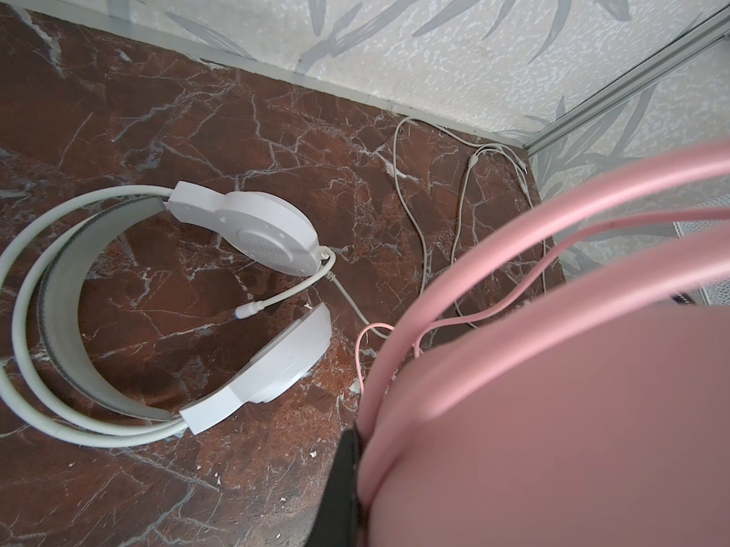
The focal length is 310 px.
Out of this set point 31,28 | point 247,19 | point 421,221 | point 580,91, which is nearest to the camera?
point 31,28

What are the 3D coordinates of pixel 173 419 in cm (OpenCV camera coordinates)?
(-13.9, 9.9, 22.2)

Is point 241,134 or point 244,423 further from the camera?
point 241,134

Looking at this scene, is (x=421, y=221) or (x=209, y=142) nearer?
(x=209, y=142)

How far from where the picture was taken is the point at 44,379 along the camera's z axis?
218 mm

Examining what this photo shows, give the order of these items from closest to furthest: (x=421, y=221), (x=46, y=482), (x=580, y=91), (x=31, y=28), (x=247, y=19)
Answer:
(x=46, y=482), (x=31, y=28), (x=247, y=19), (x=421, y=221), (x=580, y=91)

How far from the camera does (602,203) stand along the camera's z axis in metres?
0.054

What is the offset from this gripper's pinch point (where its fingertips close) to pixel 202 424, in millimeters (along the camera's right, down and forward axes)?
(-113, 49, 122)

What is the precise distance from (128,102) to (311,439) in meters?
0.356

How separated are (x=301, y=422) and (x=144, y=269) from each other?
19.6 centimetres

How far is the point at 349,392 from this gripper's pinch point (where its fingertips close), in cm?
25.8

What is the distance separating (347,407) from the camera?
336 mm

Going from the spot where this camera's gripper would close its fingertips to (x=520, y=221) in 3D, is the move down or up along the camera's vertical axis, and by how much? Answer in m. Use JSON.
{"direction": "up", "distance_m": 0.060}

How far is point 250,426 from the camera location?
0.281m

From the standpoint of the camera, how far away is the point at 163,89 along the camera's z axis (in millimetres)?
313

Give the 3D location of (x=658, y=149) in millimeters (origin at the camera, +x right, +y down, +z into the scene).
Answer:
(566, -224, 598)

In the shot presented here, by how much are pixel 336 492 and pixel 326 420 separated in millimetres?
269

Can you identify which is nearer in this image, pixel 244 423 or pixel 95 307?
pixel 95 307

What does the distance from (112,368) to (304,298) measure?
17.1 cm

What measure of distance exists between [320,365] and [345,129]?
0.304 m

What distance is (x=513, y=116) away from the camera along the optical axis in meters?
0.668

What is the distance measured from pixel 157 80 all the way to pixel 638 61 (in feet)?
2.671

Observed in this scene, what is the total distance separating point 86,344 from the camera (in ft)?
0.770

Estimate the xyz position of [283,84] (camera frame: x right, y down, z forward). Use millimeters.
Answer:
(-106, -229, 397)

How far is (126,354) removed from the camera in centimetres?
24.6

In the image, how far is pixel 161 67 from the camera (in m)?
0.318

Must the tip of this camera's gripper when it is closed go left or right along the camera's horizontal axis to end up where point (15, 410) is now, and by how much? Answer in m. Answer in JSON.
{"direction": "left", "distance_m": 0.207}
